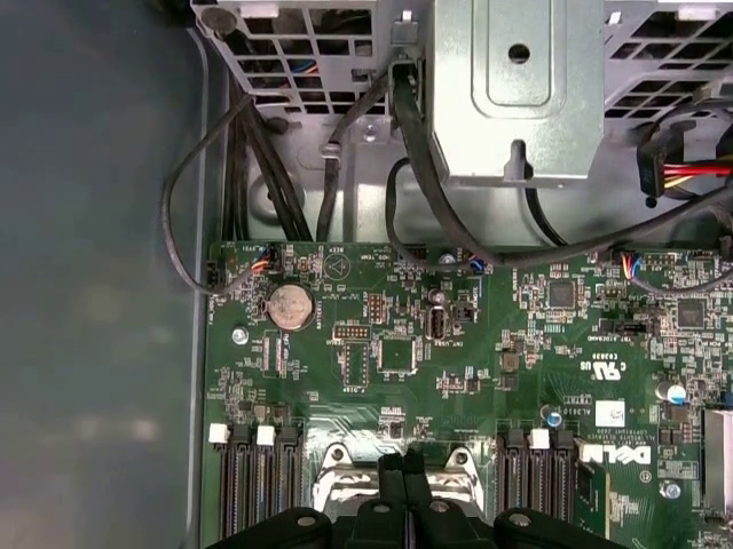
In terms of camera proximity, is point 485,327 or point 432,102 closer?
point 432,102

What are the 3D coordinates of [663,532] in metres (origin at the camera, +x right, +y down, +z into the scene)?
(0.133, 0.112, 0.199)

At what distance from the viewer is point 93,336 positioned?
13.3cm

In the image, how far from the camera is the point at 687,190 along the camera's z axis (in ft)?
0.674

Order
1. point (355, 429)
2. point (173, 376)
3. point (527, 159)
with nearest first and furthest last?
point (527, 159) → point (173, 376) → point (355, 429)

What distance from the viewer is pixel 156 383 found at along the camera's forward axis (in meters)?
0.171

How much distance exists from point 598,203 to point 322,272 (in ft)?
0.453

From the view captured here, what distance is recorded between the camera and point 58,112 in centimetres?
11.8

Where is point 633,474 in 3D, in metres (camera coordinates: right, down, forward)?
(0.120, 0.086, 0.201)

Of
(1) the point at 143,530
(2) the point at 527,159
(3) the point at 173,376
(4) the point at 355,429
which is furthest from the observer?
(4) the point at 355,429

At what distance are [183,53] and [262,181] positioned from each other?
65 millimetres

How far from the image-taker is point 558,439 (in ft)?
0.605

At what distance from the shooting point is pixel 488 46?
0.128m

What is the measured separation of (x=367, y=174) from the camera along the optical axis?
0.225 m

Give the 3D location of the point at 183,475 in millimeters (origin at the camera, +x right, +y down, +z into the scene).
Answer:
(-78, 84, 195)

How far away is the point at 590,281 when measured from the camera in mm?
205

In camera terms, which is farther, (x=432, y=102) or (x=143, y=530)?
(x=143, y=530)

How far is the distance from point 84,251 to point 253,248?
87 mm

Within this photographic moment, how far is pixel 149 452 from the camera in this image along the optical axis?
0.166 meters

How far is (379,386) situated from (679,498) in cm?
14.2

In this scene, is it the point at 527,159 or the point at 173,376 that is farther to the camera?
the point at 173,376

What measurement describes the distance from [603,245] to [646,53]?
7.5 cm

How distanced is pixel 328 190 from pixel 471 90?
0.108 meters
